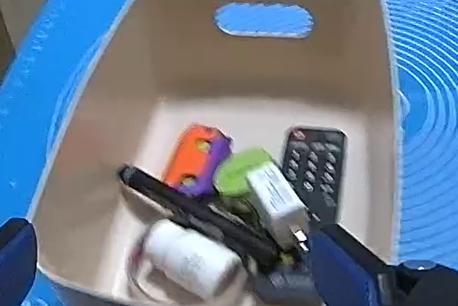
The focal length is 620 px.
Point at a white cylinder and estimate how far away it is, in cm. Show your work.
Location: (178, 252)
Endpoints: (147, 233), (230, 283)
Size in the image = √((230 − 147)² + (283 − 233)²) = 97 px
Real size ≈ 6.6 cm
Depth = focal length × real size ÷ size in the image = 620 × 6.6 ÷ 97 = 42.2 cm
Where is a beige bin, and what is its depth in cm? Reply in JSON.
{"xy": [165, 71], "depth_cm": 55.4}
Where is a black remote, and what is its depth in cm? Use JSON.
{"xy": [313, 155], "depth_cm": 47.4}
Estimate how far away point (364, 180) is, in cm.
46.4
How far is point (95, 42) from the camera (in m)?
0.657
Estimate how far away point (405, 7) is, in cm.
63.7
